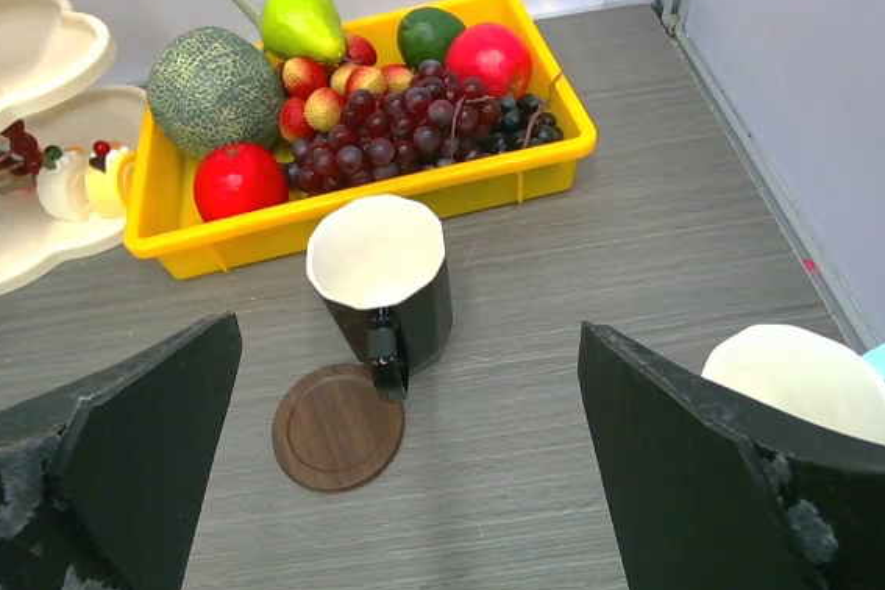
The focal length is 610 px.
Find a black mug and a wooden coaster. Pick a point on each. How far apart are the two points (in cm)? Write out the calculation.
Black mug: at (376, 269), depth ~ 36.6 cm
Wooden coaster: at (336, 433), depth ~ 40.5 cm
Difference across the image ~ 11.3 cm
Depth difference = 40.5 - 36.6 = 3.9 cm
Distance = sqrt(difference across the image**2 + depth difference**2) = sqrt(11.3**2 + 3.9**2) = 12.0 cm
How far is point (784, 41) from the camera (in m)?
0.506
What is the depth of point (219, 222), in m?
0.459
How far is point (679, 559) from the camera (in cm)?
9.2
